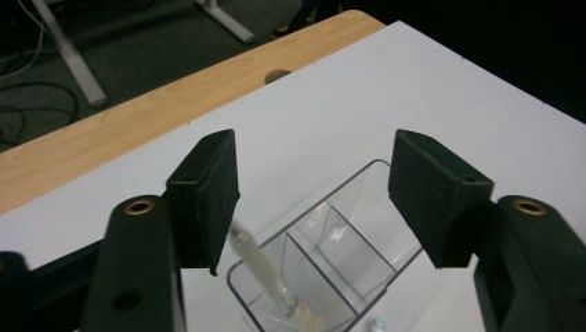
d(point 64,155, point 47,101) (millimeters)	1251
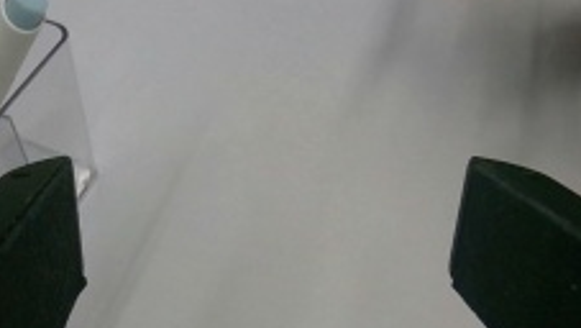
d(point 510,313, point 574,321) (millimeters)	15
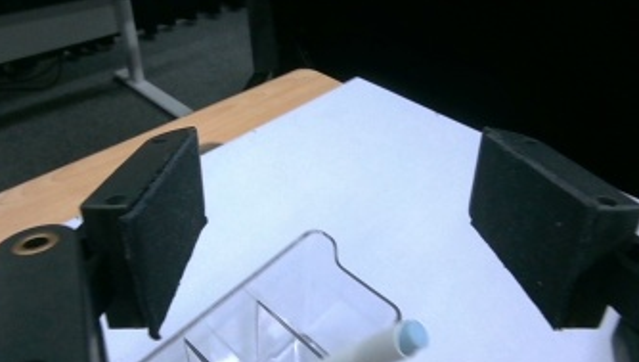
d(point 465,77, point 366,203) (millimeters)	467
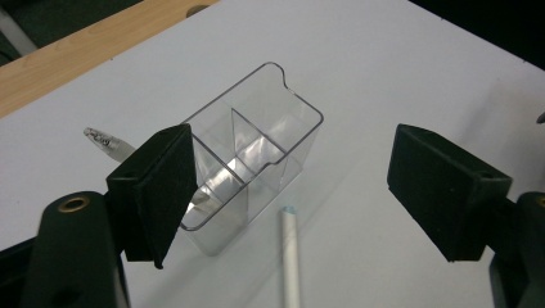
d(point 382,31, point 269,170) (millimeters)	327
